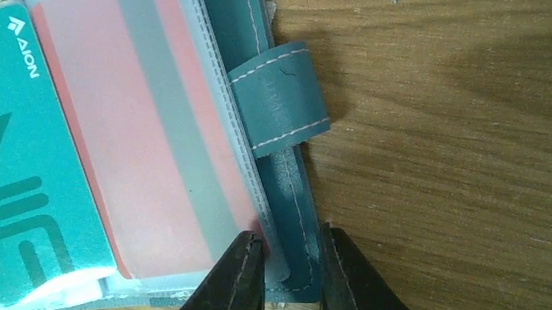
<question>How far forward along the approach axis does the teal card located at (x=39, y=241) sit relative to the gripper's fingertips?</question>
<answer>0.5 in</answer>
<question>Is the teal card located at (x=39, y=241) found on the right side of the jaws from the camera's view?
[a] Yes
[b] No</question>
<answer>[b] No</answer>
